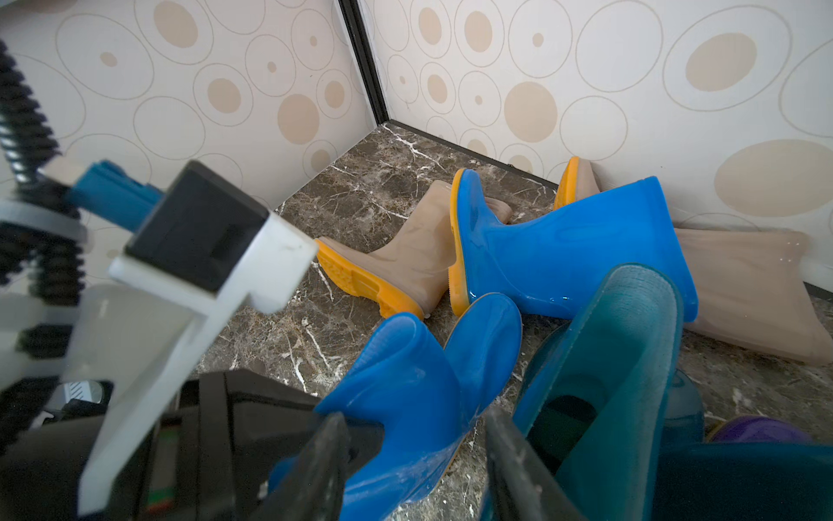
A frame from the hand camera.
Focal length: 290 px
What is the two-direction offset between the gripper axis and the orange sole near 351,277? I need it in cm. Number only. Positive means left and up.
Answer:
(10.2, -14.0)
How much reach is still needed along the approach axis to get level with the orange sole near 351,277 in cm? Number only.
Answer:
33.2
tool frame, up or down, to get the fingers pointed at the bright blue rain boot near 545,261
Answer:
down
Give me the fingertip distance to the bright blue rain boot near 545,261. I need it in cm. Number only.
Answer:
33.8
